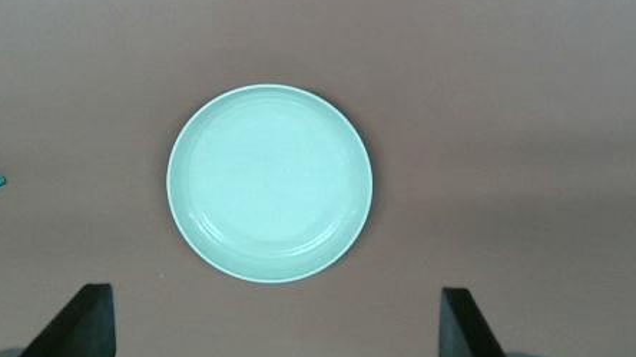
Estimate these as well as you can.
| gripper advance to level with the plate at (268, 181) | 38.5 cm |
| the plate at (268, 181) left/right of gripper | left |
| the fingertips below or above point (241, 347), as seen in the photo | above |
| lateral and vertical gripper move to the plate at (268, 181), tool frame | left 3.6 cm, down 6.8 cm |
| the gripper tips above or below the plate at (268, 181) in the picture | below |
